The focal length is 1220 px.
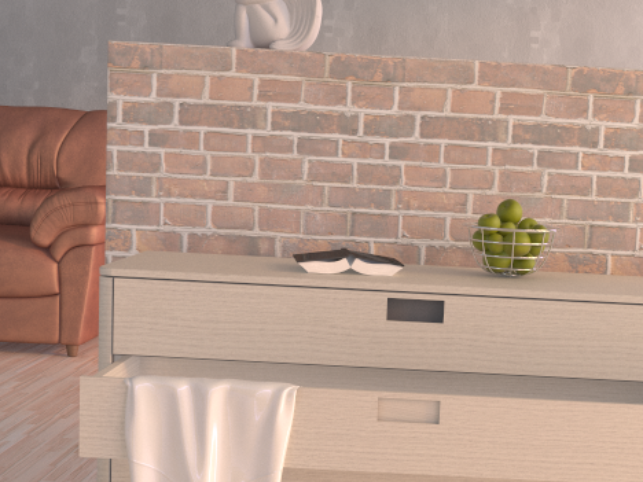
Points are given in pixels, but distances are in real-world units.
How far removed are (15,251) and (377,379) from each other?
2.67 metres

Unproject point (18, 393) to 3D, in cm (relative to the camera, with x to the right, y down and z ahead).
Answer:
(-99, 50, 409)

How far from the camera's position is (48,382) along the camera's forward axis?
4.29m

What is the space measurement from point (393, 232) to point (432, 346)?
499mm

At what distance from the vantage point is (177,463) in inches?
81.8

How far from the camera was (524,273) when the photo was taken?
2.43m

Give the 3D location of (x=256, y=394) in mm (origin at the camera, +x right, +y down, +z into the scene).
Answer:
(-109, 259, 2059)

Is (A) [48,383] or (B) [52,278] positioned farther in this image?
(B) [52,278]

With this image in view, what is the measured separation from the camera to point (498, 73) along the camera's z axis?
8.69ft

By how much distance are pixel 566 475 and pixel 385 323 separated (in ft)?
1.47

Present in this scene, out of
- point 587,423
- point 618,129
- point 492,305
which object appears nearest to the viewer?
point 587,423

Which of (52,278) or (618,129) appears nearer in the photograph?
(618,129)

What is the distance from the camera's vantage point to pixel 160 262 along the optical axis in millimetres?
2432

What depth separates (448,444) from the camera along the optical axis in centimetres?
205

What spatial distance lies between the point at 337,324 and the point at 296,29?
786mm

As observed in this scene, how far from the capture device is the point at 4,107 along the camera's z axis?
5.59 metres

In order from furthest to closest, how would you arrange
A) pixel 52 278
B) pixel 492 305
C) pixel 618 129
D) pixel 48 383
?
pixel 52 278 > pixel 48 383 > pixel 618 129 > pixel 492 305

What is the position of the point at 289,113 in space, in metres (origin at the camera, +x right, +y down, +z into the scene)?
(-0.07, -0.28, 2.70)

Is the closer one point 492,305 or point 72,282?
point 492,305

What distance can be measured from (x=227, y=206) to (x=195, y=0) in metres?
3.84

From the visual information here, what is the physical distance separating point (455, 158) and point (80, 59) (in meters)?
4.13

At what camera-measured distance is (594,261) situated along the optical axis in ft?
8.72

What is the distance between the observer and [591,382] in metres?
2.36
